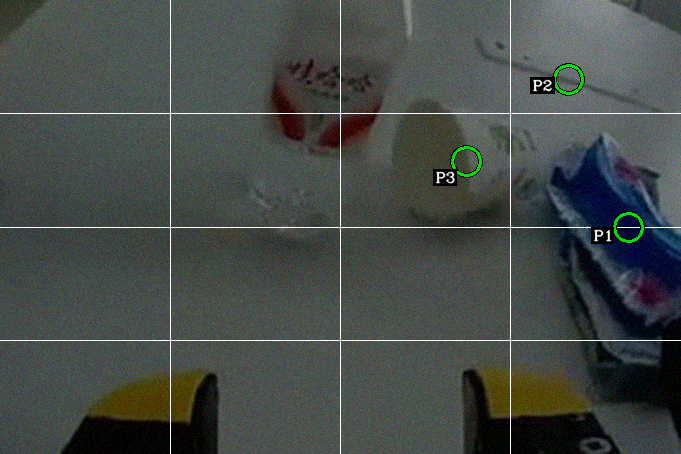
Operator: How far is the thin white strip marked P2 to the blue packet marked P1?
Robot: 30.9 cm
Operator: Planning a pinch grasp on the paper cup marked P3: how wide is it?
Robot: 6.1 cm
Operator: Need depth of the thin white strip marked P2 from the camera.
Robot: 54.8 cm
